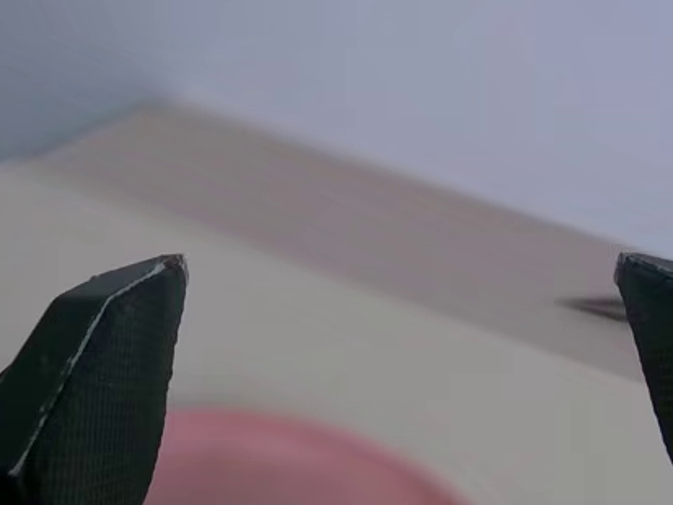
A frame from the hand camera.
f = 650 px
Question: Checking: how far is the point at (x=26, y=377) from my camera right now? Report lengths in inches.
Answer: 2.6in

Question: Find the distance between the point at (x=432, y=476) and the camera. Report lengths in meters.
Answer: 0.288m

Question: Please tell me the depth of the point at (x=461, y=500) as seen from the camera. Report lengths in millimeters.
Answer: 256mm

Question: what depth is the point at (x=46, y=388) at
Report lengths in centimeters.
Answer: 6.3cm

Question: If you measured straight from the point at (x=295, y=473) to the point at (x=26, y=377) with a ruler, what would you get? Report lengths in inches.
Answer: 8.9in

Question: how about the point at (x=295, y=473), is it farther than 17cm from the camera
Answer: yes

